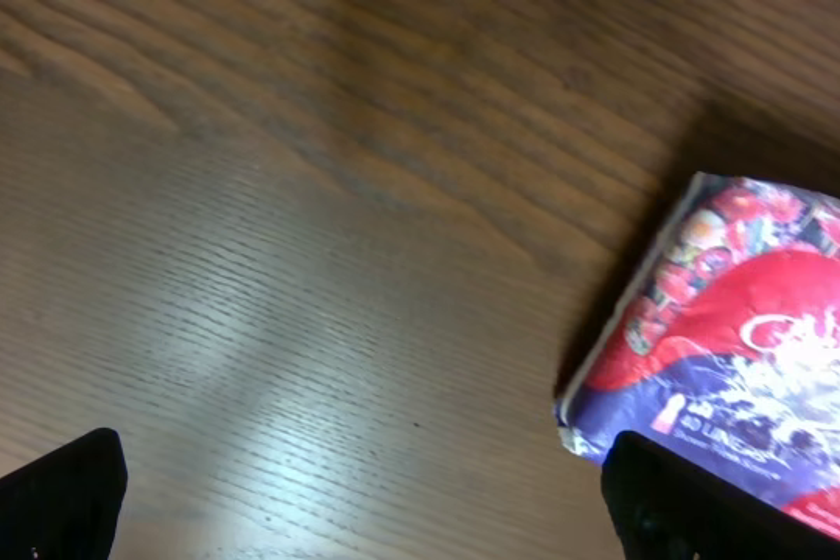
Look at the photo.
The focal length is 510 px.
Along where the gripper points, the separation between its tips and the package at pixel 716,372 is 7.4 centimeters.
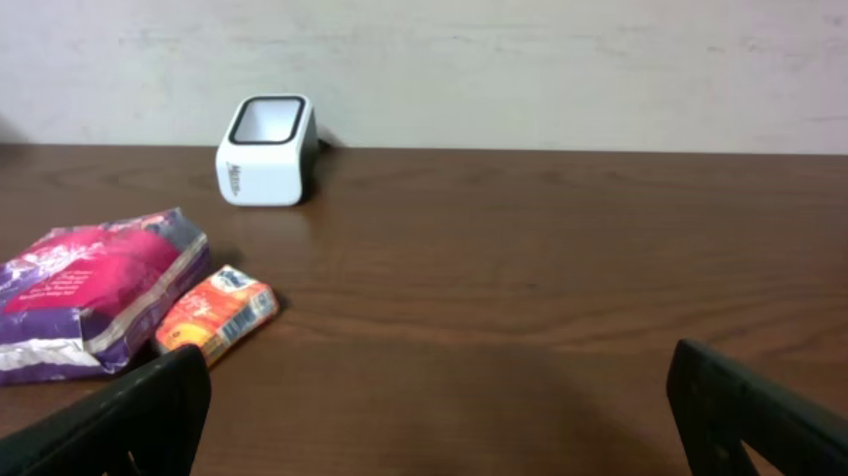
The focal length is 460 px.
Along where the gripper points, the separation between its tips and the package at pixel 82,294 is 14.5 centimeters.
